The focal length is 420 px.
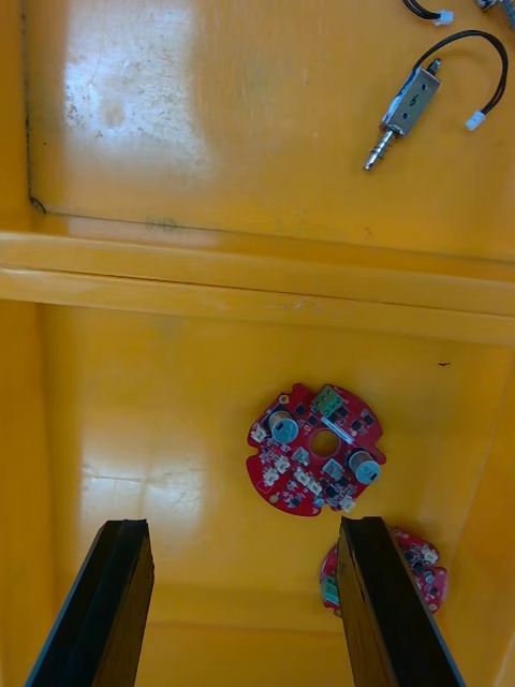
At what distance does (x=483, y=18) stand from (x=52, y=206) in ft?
0.816

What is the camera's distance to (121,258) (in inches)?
7.24

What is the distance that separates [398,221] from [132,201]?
153 mm

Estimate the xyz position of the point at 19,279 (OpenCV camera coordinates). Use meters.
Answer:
(-0.101, -0.024, 0.186)

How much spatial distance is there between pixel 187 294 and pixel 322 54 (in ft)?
0.483

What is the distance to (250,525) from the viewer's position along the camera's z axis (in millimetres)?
304

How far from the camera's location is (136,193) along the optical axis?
0.237 m

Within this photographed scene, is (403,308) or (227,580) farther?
(227,580)

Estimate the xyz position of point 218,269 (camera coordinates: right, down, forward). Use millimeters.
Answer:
(-13, -28, 186)

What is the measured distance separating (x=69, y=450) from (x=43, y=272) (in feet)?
0.490

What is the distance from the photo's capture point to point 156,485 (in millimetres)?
293

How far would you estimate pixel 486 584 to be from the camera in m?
0.283

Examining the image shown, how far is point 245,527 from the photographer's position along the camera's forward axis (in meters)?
0.305

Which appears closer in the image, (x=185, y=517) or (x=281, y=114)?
(x=281, y=114)

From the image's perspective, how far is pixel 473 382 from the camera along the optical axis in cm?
27.4

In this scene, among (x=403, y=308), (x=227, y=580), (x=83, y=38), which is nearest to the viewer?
(x=403, y=308)

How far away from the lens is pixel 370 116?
8.93 inches

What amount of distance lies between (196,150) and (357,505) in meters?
0.257

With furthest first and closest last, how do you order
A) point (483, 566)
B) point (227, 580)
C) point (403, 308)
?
point (227, 580), point (483, 566), point (403, 308)

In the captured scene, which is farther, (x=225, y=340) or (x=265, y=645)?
(x=265, y=645)

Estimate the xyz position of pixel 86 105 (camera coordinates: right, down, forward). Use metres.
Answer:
(-0.086, -0.122, 0.224)

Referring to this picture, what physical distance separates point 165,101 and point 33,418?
7.98 inches

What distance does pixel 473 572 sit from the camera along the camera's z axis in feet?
0.969
